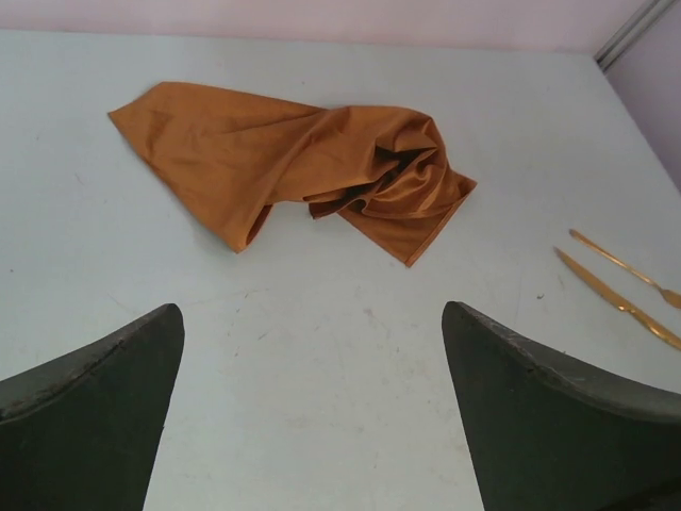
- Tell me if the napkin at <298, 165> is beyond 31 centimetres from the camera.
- yes
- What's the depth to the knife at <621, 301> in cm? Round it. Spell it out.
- sixty-three centimetres
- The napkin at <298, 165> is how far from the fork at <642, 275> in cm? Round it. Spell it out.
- fifty-one centimetres
